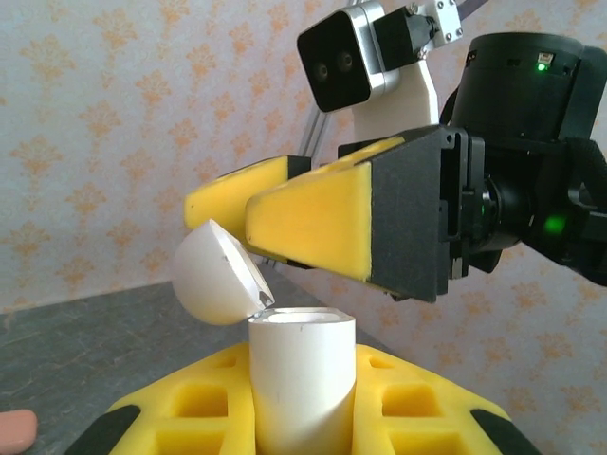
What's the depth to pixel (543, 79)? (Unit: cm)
about 19 cm
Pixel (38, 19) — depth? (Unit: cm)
about 43 cm
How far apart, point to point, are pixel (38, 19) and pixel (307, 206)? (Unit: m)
about 0.51 m
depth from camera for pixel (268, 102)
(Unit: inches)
about 30 in
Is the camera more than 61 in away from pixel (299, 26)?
no
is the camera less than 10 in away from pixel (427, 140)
yes
